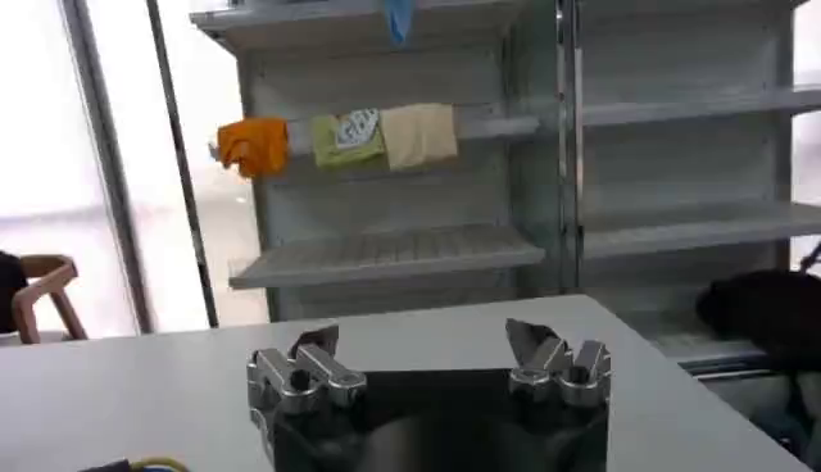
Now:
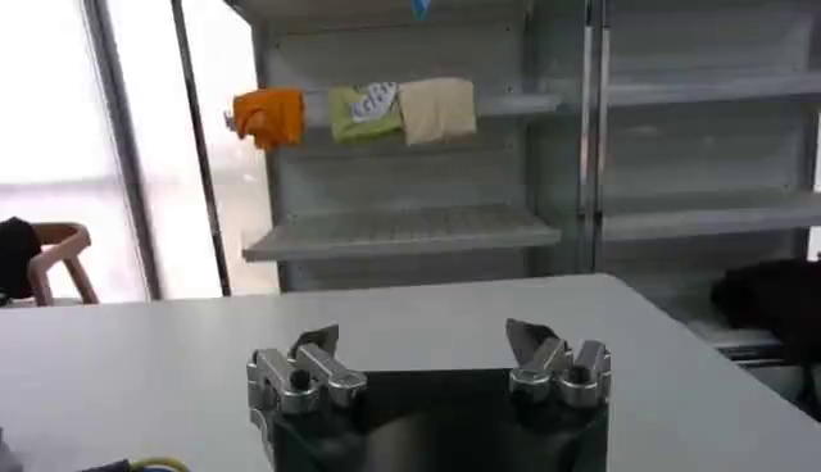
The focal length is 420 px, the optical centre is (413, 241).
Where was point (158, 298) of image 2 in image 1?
[147, 330]
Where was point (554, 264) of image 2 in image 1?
[541, 282]
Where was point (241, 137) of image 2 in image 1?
[226, 167]
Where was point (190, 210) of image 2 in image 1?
[178, 239]
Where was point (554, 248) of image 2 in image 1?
[539, 266]
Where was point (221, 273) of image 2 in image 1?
[208, 303]
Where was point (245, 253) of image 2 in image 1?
[232, 281]
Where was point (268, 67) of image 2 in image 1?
[254, 96]
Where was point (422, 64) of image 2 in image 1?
[405, 90]
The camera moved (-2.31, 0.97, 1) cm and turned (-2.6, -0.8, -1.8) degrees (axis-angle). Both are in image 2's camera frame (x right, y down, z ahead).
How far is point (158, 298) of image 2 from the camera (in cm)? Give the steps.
In image 1: (147, 330)
Lens distortion: small
Without the rotation = (147, 330) rotated by (2.6, 0.8, 1.8) degrees = (155, 301)
Shift in x = 155 - 158 = -3 px, too small to triangulate
Estimated depth ≈ 189.7 cm
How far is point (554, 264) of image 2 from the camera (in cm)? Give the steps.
In image 1: (541, 282)
Lens distortion: small
Without the rotation = (541, 282) rotated by (2.6, 0.8, 1.8) degrees = (546, 267)
Shift in x = 546 - 554 = -8 px, too small to triangulate
Estimated depth ≈ 127.1 cm
